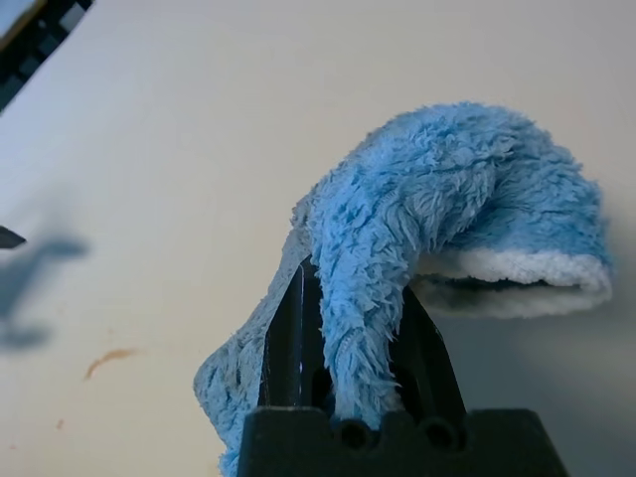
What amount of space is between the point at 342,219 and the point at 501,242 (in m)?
0.045

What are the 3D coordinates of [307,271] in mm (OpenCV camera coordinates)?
(-1, 8, 98)

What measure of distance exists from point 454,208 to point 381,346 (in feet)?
0.129

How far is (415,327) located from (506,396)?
0.101 metres

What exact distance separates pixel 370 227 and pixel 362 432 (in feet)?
0.139

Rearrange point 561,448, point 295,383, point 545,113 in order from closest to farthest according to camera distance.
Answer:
point 295,383 → point 561,448 → point 545,113

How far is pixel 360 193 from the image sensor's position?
93mm

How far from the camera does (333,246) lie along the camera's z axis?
0.091m

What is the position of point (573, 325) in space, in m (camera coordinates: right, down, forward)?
(0.107, 0.036, 0.159)

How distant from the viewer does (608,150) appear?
0.184 metres

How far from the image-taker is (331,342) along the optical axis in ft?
0.259

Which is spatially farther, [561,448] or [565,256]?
[561,448]

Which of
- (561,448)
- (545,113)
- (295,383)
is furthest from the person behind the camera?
(545,113)

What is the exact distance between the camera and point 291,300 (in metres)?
0.093

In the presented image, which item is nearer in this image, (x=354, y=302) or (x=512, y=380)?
(x=354, y=302)

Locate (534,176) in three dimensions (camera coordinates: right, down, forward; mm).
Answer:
(59, -16, 103)

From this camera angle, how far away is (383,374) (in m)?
0.076

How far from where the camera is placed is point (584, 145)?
0.192 meters

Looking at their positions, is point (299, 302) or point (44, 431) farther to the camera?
point (44, 431)

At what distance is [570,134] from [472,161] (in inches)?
5.66

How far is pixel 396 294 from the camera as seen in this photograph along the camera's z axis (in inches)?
3.36

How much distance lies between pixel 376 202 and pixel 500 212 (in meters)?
0.040

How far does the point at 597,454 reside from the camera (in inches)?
5.40
